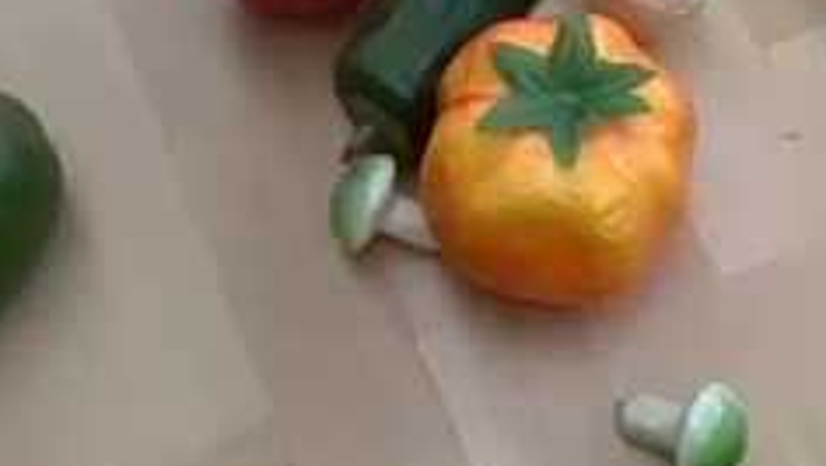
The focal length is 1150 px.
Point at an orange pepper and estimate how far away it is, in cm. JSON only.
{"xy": [554, 169], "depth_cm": 29.8}
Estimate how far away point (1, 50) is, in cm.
38.3
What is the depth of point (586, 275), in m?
0.311
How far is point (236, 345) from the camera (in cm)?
35.2
